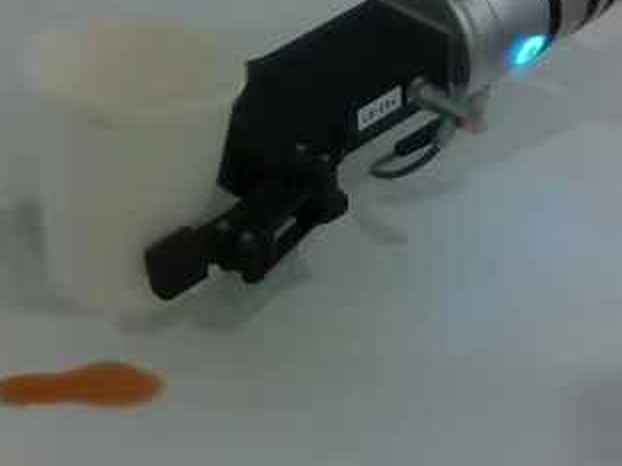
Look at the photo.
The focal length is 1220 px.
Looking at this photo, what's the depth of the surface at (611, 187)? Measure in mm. 530mm
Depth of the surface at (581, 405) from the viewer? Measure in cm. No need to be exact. 40cm
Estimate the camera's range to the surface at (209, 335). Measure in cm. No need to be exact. 40cm
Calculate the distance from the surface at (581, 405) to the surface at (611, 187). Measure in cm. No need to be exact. 16cm
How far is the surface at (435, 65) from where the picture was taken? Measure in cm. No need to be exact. 44cm
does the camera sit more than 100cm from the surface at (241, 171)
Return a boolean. False
